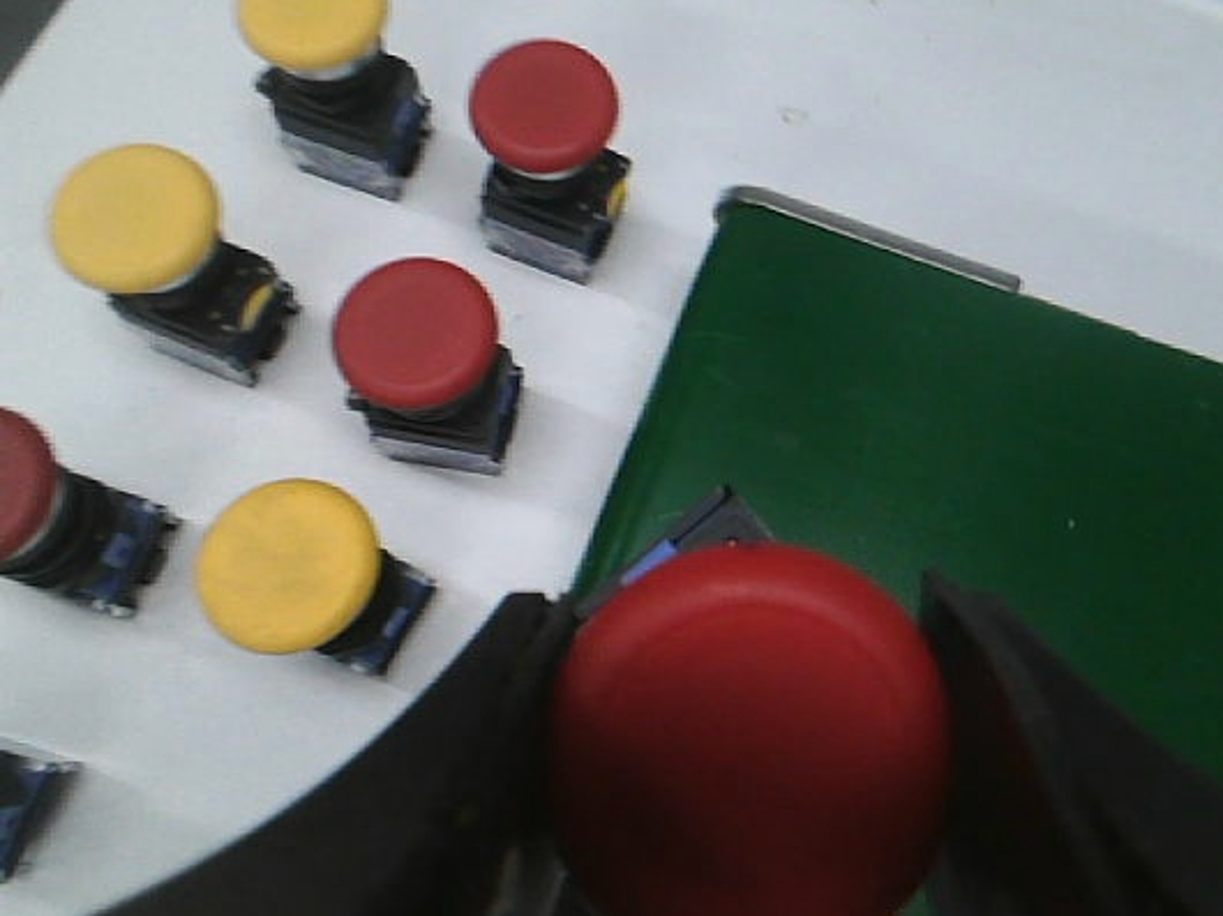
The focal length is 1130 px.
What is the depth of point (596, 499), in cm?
33.0
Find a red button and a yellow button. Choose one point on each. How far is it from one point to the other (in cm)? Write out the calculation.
Red button: at (545, 107), depth ≈ 28.4 cm
Yellow button: at (289, 557), depth ≈ 24.6 cm
Gap in the image plane ≈ 11.8 cm
Depth gap = 28.4 − 24.6 = 3.8 cm
Straight-line distance = √(gap in the image plane² + depth gap²) = √(11.8² + 3.8²) = 12.4 cm
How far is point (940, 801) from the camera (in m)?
0.11
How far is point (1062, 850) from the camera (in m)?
0.08
